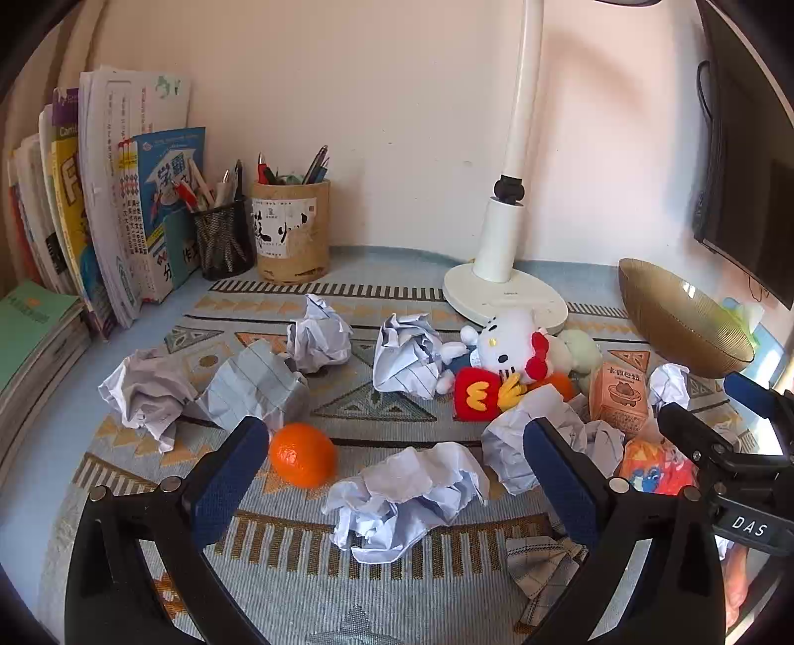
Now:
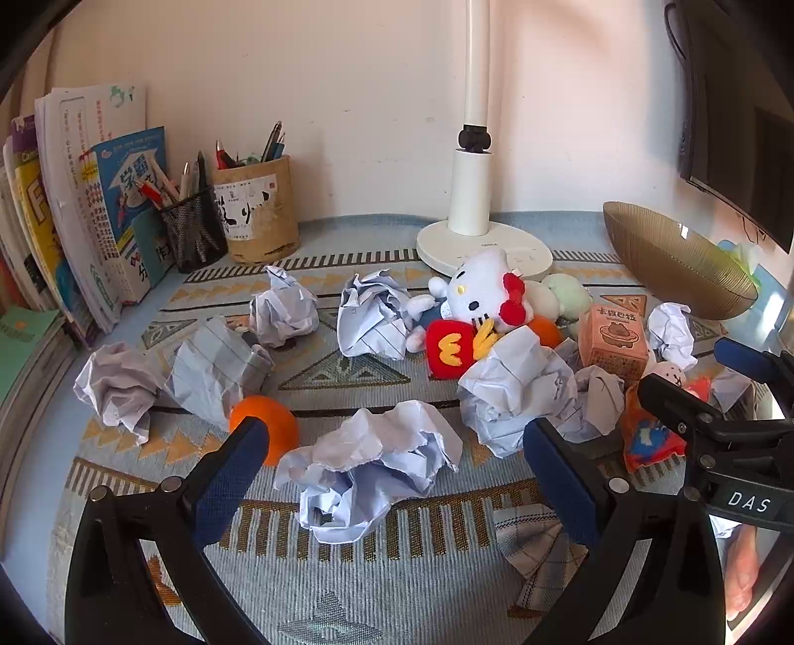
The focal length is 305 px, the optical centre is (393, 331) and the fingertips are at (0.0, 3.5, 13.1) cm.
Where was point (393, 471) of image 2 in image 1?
[428, 502]
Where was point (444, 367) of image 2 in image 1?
[469, 410]
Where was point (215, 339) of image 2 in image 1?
[260, 363]
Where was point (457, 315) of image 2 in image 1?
[485, 365]
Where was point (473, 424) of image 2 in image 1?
[494, 465]
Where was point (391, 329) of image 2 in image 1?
[425, 371]
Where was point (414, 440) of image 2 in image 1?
[452, 477]
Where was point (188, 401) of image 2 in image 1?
[222, 417]
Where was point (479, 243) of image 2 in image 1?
[502, 290]
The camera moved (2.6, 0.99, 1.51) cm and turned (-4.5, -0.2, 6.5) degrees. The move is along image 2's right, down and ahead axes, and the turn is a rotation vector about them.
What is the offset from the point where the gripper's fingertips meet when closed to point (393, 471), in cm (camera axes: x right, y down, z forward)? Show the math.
In image 1: (428, 502)
Lens distortion: too large to triangulate
Depth ≈ 11.9 cm
Right of the camera ≈ 0.0 cm
Down from the camera ≈ 5.9 cm
From the fingertips = (right, down, depth) − fingertips = (0.0, 5.9, 11.9) − (0.0, 3.5, 13.1) = (0.0, 2.4, -1.2) cm
Would closing now pinch that exact spot? no
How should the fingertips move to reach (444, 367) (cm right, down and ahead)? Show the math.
In image 1: (469, 410)
Lens distortion: too large to triangulate
Depth ≈ 18.8 cm
Right of the camera = (x − centre x) × depth / focal length = (444 − 393) × 18.8 / 305 = 3.1 cm
Down from the camera = (y − centre y) × depth / focal length = (367 − 331) × 18.8 / 305 = 2.2 cm
From the fingertips = (right, down, depth) − fingertips = (3.1, 2.2, 18.8) − (0.0, 3.5, 13.1) = (3.1, -1.3, 5.7) cm
Would closing now pinch that exact spot? no
